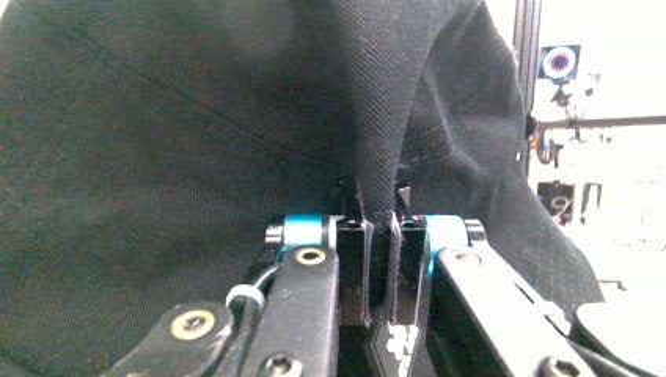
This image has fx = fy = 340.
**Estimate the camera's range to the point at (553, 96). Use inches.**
Approx. 50.8 inches.

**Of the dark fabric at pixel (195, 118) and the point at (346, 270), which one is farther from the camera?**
The dark fabric at pixel (195, 118).

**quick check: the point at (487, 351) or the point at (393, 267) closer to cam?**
The point at (487, 351).

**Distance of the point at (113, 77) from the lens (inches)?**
Approx. 5.6 inches.

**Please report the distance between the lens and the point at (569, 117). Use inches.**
Approx. 50.1 inches.

